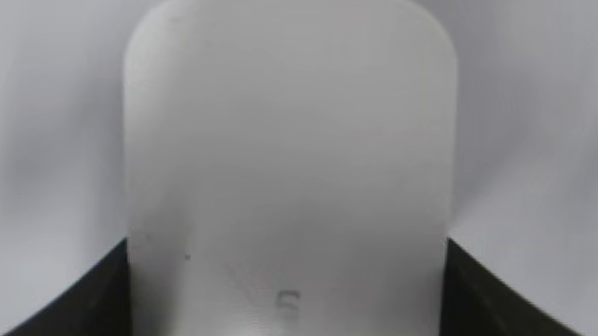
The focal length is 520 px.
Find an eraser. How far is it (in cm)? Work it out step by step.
Position in the image: (286, 210)
Endpoints: (128, 210), (449, 210)
Span in the image = 449 − 128 = 321 px
Real span ≈ 6.2 cm
Distance from the camera = focal length × real span ÷ span in the image = 520 × 6.2 ÷ 321 = 10.0 cm
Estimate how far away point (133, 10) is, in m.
0.13
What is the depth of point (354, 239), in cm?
10.3
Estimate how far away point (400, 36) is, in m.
0.09
